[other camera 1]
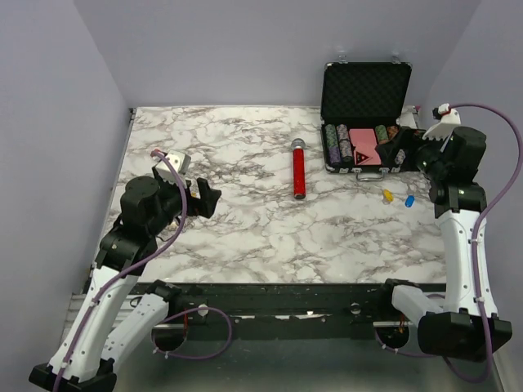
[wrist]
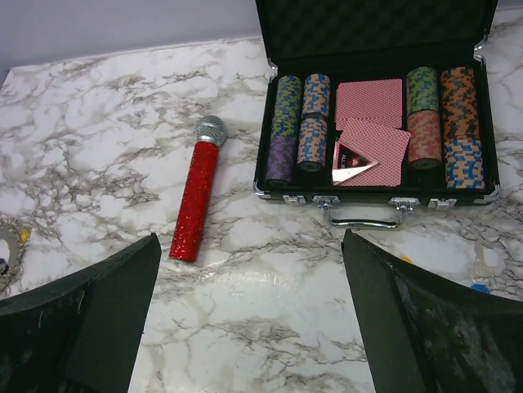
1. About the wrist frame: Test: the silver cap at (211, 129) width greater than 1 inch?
Yes.
